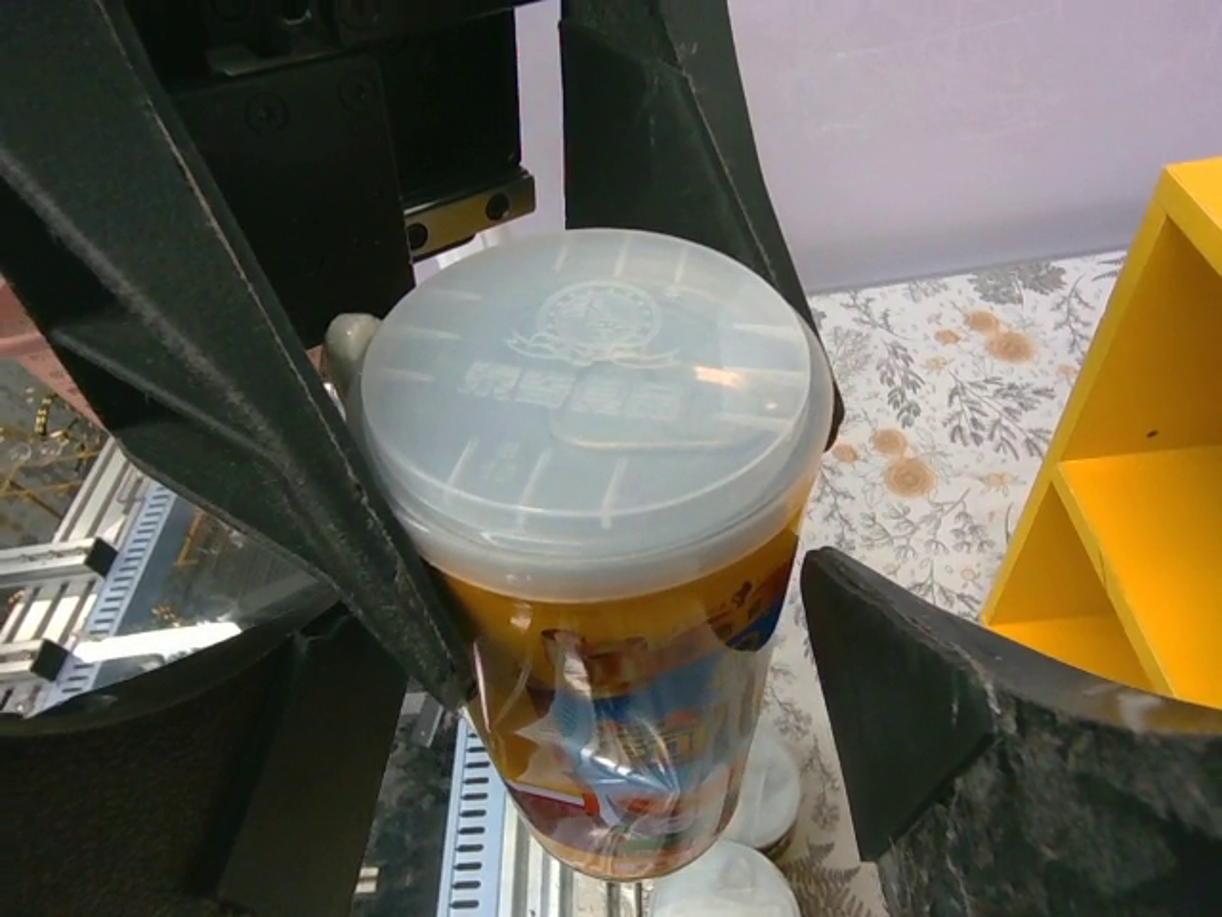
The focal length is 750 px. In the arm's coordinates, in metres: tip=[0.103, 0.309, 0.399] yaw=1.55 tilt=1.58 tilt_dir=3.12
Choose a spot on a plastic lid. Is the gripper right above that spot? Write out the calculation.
Plastic lid: pixel (596, 373)
Spot straight below the gripper: (614, 560)
Gap right in the picture ≈ 0.009 m, ignoring height (the point only appears left of the landing spot because of the viewpoint)
Gap up in the picture ≈ -0.015 m, ignoring height (the point only appears above the landing spot because of the viewpoint)
Picture right, in the arm's axes = (cos(yaw), sin(yaw)) = (cos(1.55), sin(1.55)) = (0.021, 1.000)
Picture up, in the arm's axes = (-sin(yaw), cos(yaw)) = (-1.000, 0.021)
Move = gap right × picture right + gap up × picture up = 0.009 × (0.021, 1.000) + (-0.015) × (-1.000, 0.021) = (0.015, 0.009) m
Goal = tip + move = (0.103, 0.309) + (0.015, 0.009) = (0.118, 0.318) m
Length of the move = √(0.015² + 0.009²) = 0.017 m
Lined up (within 0.02 m)? 0.017 < 0.02, so yes
